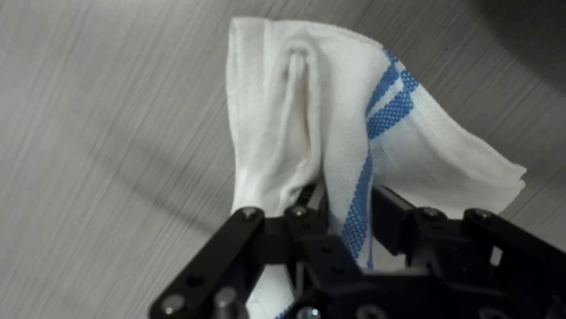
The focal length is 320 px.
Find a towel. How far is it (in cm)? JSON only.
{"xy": [338, 121], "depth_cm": 13.5}
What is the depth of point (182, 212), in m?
0.177
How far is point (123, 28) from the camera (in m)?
0.144
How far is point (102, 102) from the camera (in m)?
0.156
